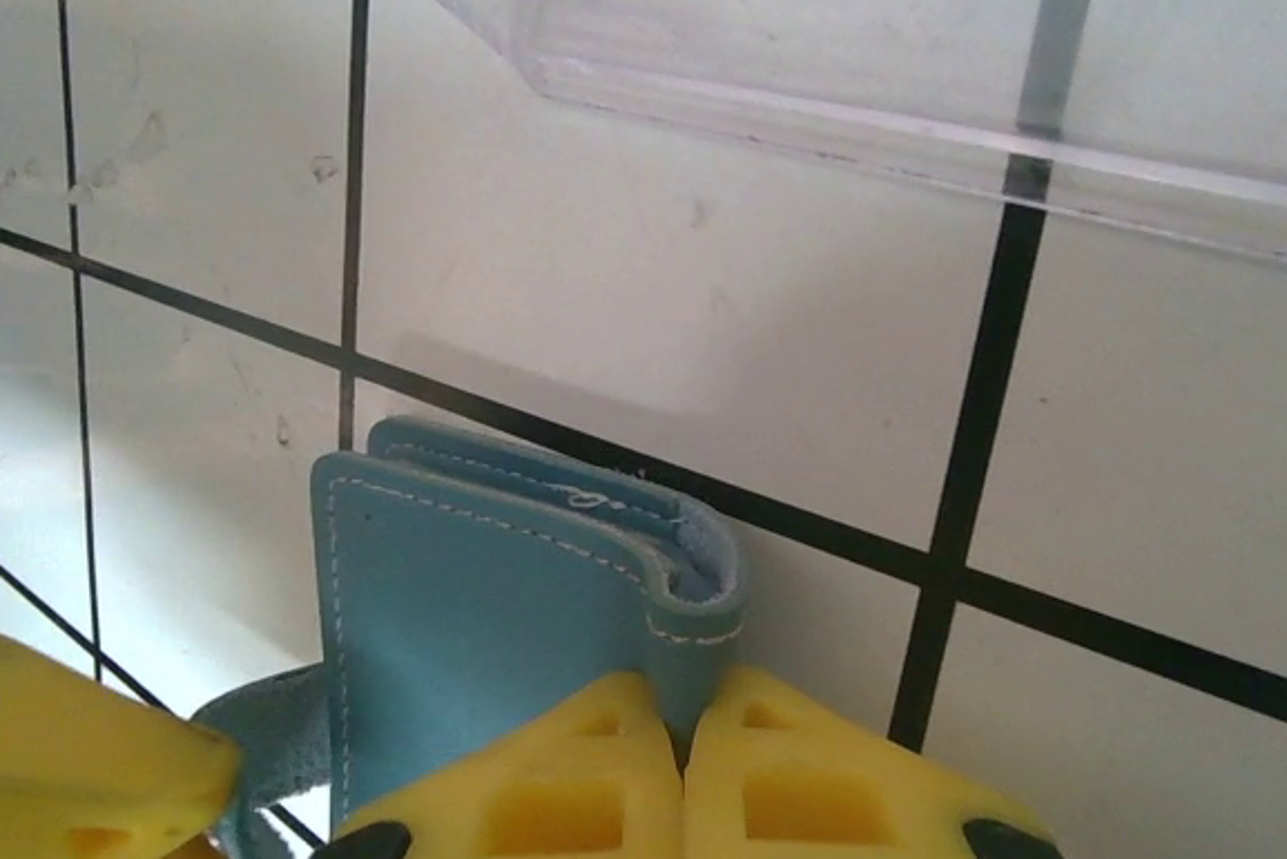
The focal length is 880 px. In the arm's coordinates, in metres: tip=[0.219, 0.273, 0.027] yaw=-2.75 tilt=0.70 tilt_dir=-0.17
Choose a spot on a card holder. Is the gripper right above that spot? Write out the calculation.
Card holder: pixel (507, 619)
Where the gripper would land: (759, 675)
Gap right in the picture ≈ -0.023 m
Gap up in the picture ≈ 0.008 m
Picture right, in the arm's axes = (cos(yaw), sin(yaw)) = (cos(-2.75), sin(-2.75)) = (-0.924, -0.382)
Picture up, in the arm's axes = (-sin(yaw), cos(yaw)) = (0.382, -0.924)
Move = gap right * picture right + gap up * picture up = -0.023 * (-0.924, -0.382) + 0.008 * (0.382, -0.924) = (0.024, 0.001) m
Goal = tip + move = (0.219, 0.273) + (0.024, 0.001) = (0.243, 0.274) m
Distance to move = sqrt(0.024^2 + 0.001^2) = 0.024 m
Lined up (within 0.02 m)? 0.024 >= 0.02, so no
